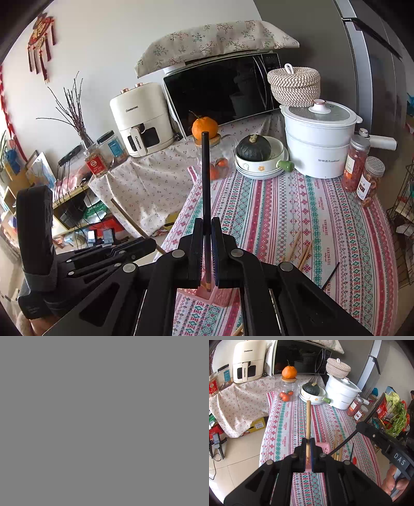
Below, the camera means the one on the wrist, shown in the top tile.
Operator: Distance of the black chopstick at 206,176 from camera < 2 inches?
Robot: no
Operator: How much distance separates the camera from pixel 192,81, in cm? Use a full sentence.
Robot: The camera is separated from pixel 192,81 by 45.5 centimeters.
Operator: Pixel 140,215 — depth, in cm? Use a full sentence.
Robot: The distance between the lens and pixel 140,215 is 69.6 centimeters.
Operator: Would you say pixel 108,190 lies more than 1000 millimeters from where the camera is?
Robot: no
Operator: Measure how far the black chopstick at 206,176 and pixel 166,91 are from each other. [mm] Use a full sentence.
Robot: The direct distance between the black chopstick at 206,176 and pixel 166,91 works out to 463 millimeters.
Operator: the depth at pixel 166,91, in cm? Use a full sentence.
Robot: Pixel 166,91 sits 46.2 centimeters from the camera.
